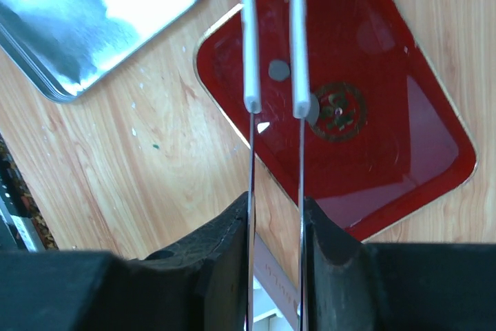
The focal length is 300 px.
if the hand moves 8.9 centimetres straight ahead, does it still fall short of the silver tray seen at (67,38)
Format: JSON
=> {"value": true}
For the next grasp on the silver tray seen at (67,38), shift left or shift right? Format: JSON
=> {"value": "left"}
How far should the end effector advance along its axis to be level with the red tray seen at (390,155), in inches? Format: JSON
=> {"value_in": 4.2}
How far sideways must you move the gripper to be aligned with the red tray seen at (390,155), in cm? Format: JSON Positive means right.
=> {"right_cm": 10.3}
